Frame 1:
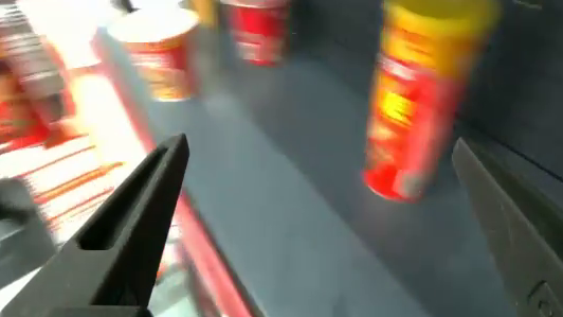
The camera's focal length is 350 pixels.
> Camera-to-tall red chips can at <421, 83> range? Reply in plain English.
27.0 centimeters or so.
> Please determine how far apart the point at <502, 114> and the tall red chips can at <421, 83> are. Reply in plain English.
Around 16.4 centimeters.
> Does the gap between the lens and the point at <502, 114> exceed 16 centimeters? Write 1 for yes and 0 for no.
1
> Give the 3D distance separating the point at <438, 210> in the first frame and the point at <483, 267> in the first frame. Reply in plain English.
Looks like 7.2 centimeters.
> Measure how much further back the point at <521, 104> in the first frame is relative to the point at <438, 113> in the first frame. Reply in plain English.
The point at <521, 104> in the first frame is farther by 5.4 centimeters.
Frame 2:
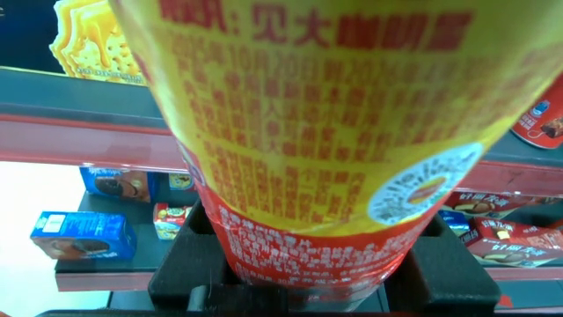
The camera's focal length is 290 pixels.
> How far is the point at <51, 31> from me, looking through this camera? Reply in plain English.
I'd say 20.8 centimeters.
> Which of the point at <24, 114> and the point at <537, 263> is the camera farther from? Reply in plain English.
I think the point at <537, 263>.
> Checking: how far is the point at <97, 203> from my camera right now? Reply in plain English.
About 57.0 centimeters from the camera.
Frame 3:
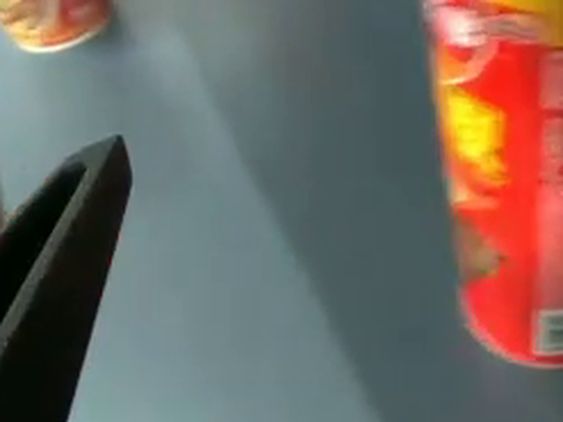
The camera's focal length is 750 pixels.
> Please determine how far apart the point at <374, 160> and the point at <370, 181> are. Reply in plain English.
About 1.3 centimeters.
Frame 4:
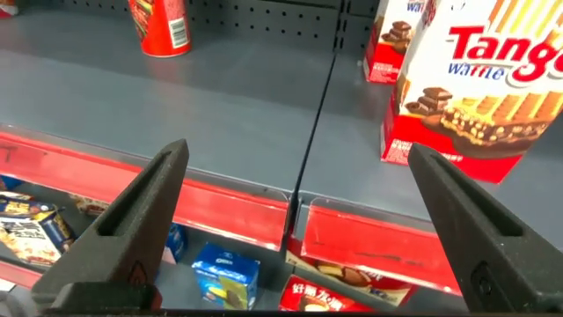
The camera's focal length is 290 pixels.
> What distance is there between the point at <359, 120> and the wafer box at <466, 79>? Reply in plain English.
Around 11.8 centimeters.
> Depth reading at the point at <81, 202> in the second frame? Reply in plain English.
57.3 centimeters.
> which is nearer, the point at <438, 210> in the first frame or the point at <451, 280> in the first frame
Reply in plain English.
The point at <451, 280> in the first frame is nearer the lens.
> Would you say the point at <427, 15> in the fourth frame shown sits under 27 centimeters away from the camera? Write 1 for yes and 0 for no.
1
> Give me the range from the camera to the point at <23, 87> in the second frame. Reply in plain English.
That's 22.2 centimeters.
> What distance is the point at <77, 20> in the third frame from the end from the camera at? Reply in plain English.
Roughly 20.3 centimeters from the viewpoint.
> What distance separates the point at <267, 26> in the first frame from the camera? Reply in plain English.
That's 53.0 centimeters.
